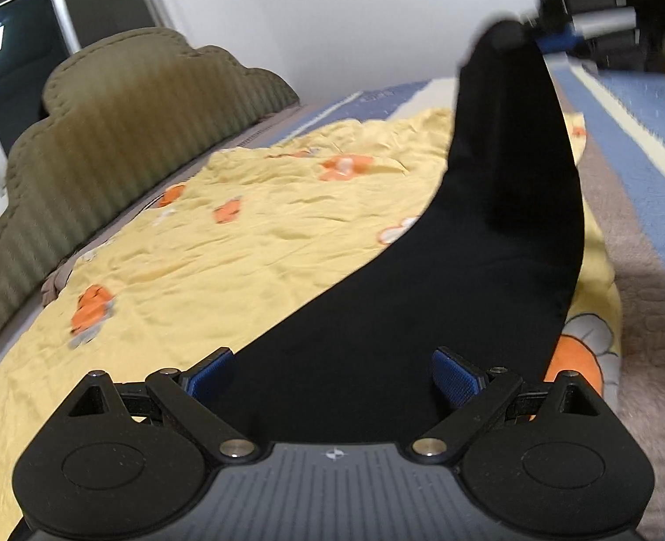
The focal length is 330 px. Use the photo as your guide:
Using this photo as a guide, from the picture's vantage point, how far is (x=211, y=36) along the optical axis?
54.19 inches

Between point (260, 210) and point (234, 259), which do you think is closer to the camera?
point (234, 259)

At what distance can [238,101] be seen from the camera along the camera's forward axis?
5.128 feet

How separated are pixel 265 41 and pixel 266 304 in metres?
2.079

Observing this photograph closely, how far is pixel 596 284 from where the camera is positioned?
16.3 centimetres

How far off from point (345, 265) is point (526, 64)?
0.201 meters

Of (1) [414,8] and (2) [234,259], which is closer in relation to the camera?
(2) [234,259]

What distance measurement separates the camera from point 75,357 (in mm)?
298

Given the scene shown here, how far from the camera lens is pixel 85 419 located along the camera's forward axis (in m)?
0.058

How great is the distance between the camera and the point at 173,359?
245 millimetres

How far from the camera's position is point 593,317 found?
148 mm

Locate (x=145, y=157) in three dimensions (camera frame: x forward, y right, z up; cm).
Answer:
(119.4, -81.0, 48.7)

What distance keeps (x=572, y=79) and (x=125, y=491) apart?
1200mm

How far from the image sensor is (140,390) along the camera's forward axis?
0.085 meters

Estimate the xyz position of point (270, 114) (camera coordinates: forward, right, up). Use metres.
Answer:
(1.707, -0.354, 0.886)

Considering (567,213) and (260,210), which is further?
(260,210)

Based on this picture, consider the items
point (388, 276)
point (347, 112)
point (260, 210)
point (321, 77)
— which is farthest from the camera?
point (321, 77)

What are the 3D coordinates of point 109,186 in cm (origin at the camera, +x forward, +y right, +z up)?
(107.7, -90.6, 34.2)

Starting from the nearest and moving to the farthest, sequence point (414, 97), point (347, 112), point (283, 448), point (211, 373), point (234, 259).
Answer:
point (283, 448), point (211, 373), point (234, 259), point (414, 97), point (347, 112)

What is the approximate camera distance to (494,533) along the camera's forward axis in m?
0.035

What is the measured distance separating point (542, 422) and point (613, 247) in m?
0.226

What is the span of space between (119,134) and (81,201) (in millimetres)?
322

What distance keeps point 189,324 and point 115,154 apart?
1226 mm
